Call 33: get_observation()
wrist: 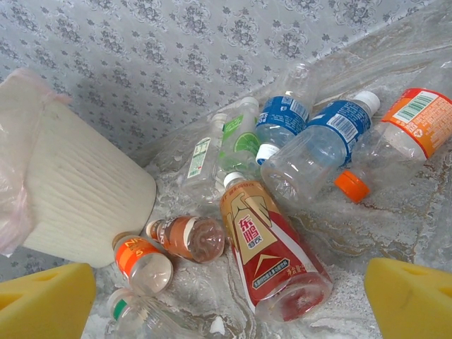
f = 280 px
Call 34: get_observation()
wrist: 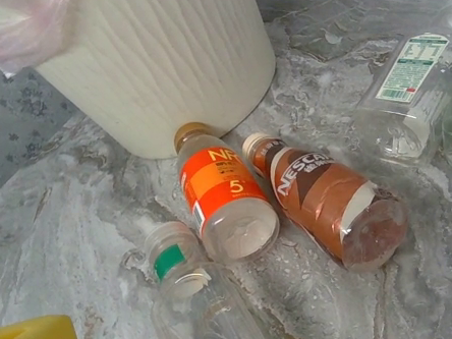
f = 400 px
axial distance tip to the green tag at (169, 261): 0.165 metres
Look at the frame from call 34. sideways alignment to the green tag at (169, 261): 0.072 metres left
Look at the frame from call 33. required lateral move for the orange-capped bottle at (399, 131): Right
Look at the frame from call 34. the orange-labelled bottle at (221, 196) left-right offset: 0.034 metres left
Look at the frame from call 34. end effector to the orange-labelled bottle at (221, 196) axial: 0.185 metres
